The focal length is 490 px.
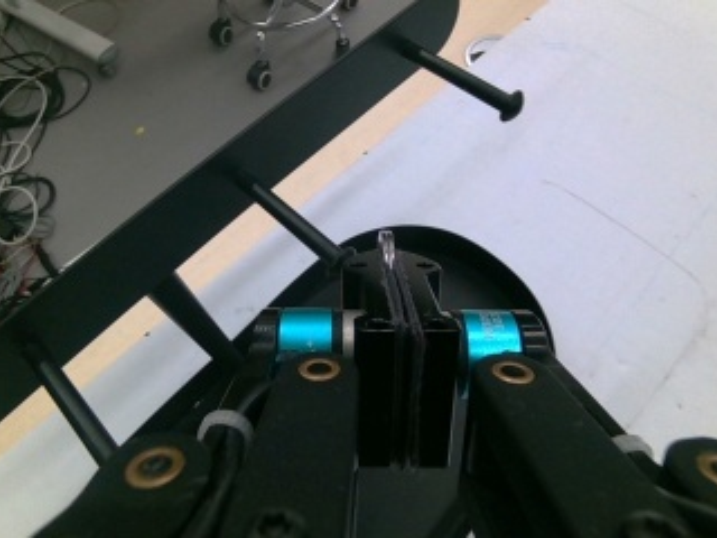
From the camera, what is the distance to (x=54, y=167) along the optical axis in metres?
1.203

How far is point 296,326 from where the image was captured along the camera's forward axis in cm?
8.9

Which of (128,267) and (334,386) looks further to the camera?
(128,267)

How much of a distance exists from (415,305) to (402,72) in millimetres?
95

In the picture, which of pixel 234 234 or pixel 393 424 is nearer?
pixel 393 424

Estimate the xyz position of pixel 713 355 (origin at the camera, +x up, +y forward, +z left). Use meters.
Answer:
(-0.051, 0.294, -0.210)

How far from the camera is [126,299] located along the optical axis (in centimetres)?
12.4

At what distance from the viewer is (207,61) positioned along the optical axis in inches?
53.45

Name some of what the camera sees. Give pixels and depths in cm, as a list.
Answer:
- pegged crossbar (144, 279): 12.5 cm

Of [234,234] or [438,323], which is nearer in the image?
[438,323]

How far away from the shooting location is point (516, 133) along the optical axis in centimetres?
37.0

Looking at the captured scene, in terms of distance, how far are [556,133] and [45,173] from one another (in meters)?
1.257

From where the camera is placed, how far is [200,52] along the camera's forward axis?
137.2 centimetres

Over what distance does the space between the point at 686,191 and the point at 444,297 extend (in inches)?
7.55

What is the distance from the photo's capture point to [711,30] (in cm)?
41.5

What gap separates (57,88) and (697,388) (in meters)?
1.549

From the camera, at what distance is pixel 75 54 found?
4.506ft

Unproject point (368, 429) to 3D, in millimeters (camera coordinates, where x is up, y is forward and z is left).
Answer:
(-29, 87, -2)
